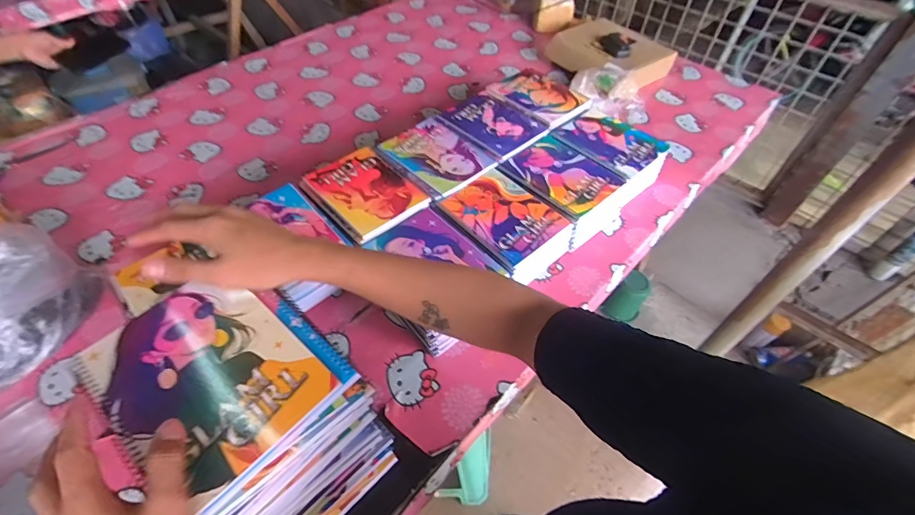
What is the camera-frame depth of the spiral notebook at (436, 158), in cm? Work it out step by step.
Edge pixels: (376, 147), (497, 163)
Actual span parallel to the image plane ≈ 24.1 cm
Span in pixels = √((497 - 376)² + (163 - 147)²) = 122 px
Focal length ≈ 430 px
Depth = focal length · actual span / span in pixels = 430 · 24.1 / 122 = 84.9 cm
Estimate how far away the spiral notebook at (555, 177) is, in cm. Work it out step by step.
Edge pixels: (500, 165), (624, 183)
Actual span parallel to the image plane ≈ 24.0 cm
Span in pixels = √((624 - 500)² + (183 - 165)²) = 125 px
Depth = focal length · actual span / span in pixels = 430 · 24.0 / 125 = 82.6 cm
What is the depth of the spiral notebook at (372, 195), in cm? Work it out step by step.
Edge pixels: (299, 182), (430, 201)
Actual span parallel to the image plane ≈ 23.9 cm
Span in pixels = √((430 - 299)² + (201 - 182)²) = 132 px
Depth = focal length · actual span / span in pixels = 430 · 23.9 / 132 = 77.9 cm
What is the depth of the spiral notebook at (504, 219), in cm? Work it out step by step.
Edge pixels: (471, 183), (554, 261)
Actual span parallel to the image plane ≈ 20.1 cm
Span in pixels = √((554 - 471)² + (261 - 183)²) = 114 px
Depth = focal length · actual span / span in pixels = 430 · 20.1 / 114 = 75.8 cm
